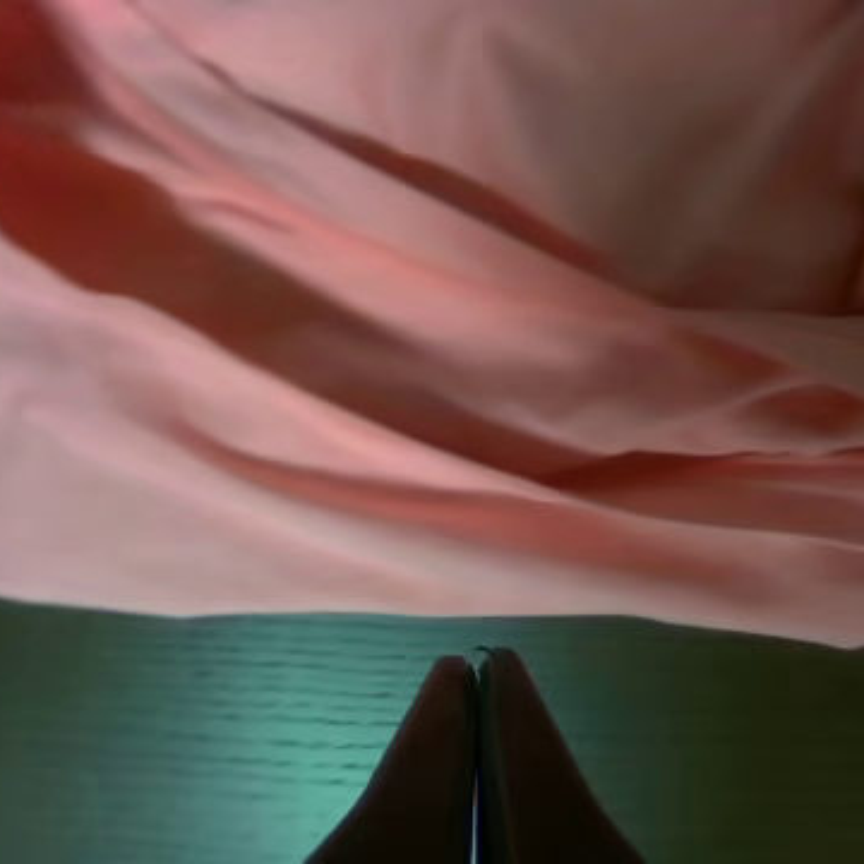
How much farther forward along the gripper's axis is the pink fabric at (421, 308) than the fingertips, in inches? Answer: About 4.6 in.
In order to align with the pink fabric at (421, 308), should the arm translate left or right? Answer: Left, that's it.
